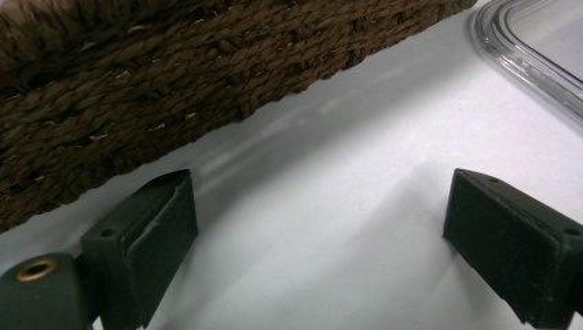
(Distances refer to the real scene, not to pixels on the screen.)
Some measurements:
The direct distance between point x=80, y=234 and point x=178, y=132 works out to 4.6 cm.
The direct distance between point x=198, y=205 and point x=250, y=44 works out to 5.6 cm.
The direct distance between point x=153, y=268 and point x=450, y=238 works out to 8.6 cm.
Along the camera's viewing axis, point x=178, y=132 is 10.3 cm out.
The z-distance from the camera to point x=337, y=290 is 9.0 cm.
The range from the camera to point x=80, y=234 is 9.7 cm.
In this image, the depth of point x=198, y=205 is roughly 10.3 cm.
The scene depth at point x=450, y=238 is 9.5 cm.
